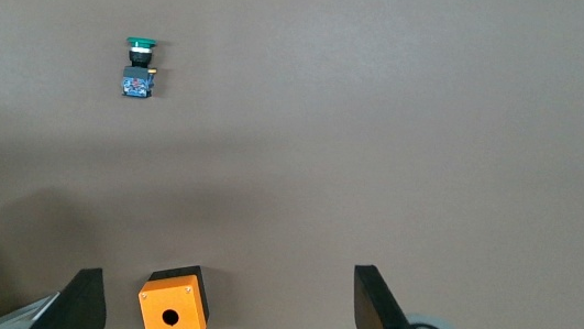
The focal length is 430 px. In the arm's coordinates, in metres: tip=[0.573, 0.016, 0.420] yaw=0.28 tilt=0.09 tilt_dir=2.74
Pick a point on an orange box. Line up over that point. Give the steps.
Orange box: at (173, 298)
Spot straight below the gripper: (268, 144)
Gap right in the picture ≈ -0.125 m
Gap up in the picture ≈ -0.194 m
Picture right, in the arm's axes = (cos(yaw), sin(yaw)) = (cos(0.28), sin(0.28)) = (0.961, 0.276)
Picture up, in the arm's axes = (-sin(yaw), cos(yaw)) = (-0.276, 0.961)
Move = gap right × picture right + gap up × picture up = -0.125 × (0.961, 0.276) + (-0.194) × (-0.276, 0.961) = (-0.067, -0.221) m
Target = tip + move = (0.573, 0.016) + (-0.067, -0.221) = (0.506, -0.205) m
Distance to move = √((-0.067)² + (-0.221)²) = 0.231 m
Lined up before the move (within 0.02 m)? 0.231 ≥ 0.02, so no
